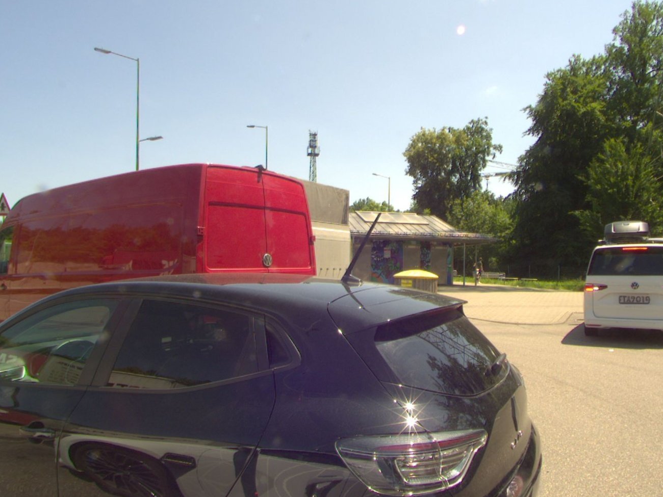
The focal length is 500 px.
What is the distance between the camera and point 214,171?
203 inches

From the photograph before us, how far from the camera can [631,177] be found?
29.9 meters

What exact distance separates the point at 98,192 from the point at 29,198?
6.90 feet

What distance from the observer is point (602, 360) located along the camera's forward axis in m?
7.71

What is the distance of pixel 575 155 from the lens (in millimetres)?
49280

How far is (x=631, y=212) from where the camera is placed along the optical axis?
99.9 ft

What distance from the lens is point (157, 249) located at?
532cm

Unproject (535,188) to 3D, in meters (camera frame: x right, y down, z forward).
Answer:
(22.07, -6.20, 53.46)

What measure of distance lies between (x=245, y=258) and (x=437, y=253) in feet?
84.9

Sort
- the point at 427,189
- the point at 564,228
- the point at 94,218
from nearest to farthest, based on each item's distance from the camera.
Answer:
the point at 94,218 < the point at 564,228 < the point at 427,189

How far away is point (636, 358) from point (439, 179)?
196ft

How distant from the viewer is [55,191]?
7.01 m

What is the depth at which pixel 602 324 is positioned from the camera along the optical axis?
30.8ft

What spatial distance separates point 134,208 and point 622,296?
863 centimetres

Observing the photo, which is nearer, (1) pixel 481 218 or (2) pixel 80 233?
(2) pixel 80 233

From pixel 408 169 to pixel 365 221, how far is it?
36.9 meters

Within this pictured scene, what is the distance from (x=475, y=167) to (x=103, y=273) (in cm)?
6521

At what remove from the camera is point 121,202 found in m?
5.82

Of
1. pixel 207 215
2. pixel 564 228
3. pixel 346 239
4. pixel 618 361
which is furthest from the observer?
pixel 564 228

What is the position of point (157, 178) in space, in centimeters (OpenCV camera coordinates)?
(-185, -72, 546)

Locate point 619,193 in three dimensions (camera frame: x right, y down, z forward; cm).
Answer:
(1813, -334, 3094)

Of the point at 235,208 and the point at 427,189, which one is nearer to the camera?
the point at 235,208

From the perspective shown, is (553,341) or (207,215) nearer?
(207,215)
